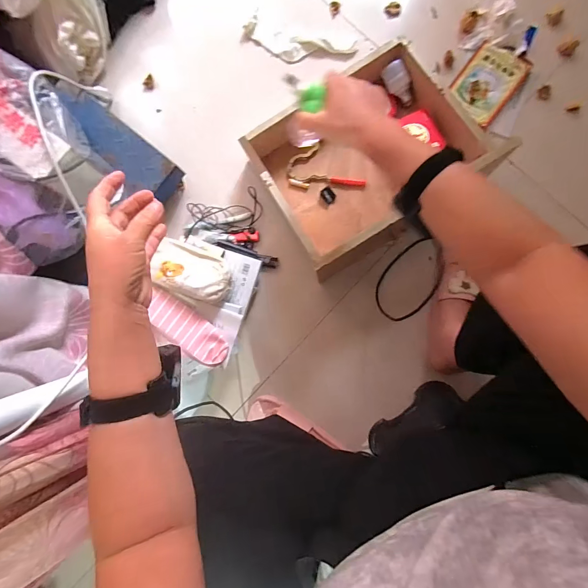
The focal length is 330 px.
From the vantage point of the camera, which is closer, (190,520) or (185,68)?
(190,520)

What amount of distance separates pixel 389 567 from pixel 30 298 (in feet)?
2.050

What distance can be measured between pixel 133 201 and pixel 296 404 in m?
0.534

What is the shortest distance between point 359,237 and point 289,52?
46.5 centimetres

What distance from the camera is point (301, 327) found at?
2.351 feet

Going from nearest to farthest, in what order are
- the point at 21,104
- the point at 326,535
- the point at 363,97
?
the point at 326,535, the point at 363,97, the point at 21,104

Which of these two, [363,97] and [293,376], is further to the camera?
[293,376]

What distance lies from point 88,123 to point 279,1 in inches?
18.53

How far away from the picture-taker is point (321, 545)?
0.361 m

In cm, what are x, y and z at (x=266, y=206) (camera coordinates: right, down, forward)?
(-5.7, -18.5, 69.8)

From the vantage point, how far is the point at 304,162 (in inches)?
27.22

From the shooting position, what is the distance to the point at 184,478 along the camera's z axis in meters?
0.329

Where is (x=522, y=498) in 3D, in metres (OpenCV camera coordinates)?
(0.167, 0.150, 0.241)

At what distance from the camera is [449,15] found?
0.681 meters

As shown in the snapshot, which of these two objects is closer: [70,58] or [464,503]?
[464,503]

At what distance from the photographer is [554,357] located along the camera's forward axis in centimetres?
25.9

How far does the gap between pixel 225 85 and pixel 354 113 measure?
468 millimetres

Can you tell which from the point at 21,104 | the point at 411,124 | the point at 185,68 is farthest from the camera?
the point at 185,68

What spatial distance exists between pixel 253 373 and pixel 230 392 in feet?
0.204

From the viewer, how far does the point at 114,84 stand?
71.1 cm

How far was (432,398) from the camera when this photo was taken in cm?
67.0

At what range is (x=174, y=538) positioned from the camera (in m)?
0.287

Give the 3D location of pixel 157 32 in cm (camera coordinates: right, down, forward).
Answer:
(-29.5, -56.6, 71.3)
